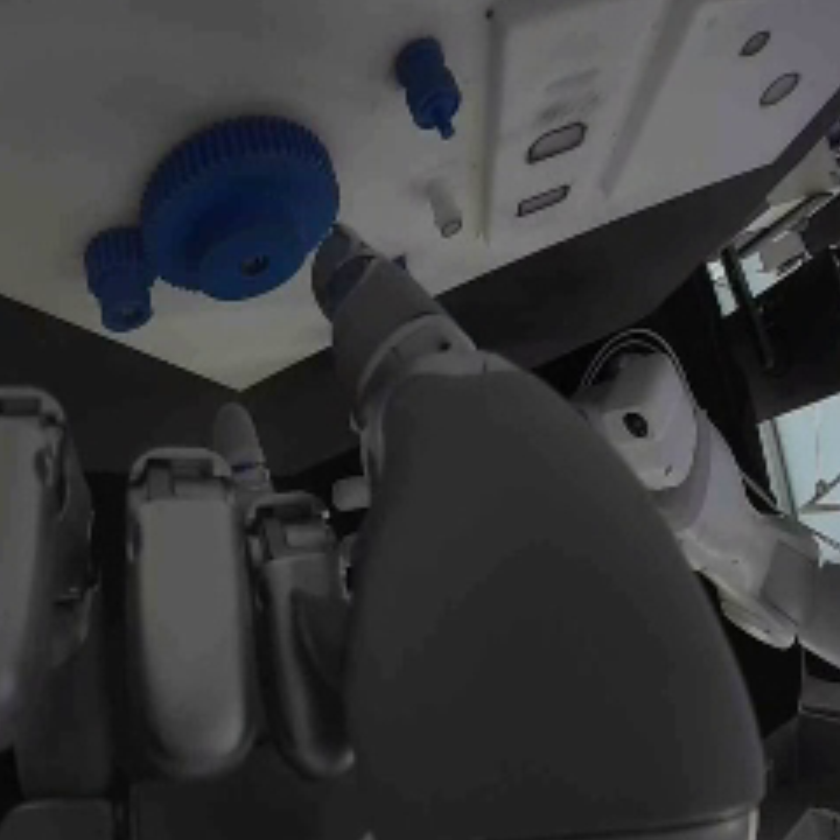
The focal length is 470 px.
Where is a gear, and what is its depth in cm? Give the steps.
Location: (243, 208)
Endpoints: (163, 281), (309, 135)
Apparent size = √((309 − 163)² + (281 − 135)²) = 206 px
Real size ≈ 5.6 cm
Depth = focal length × real size / apparent size = 470 × 5.6 / 206 = 12.8 cm
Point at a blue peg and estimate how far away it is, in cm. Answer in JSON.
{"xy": [428, 78], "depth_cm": 10.7}
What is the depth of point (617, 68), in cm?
12.2
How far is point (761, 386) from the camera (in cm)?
118.4
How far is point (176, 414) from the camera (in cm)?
28.9
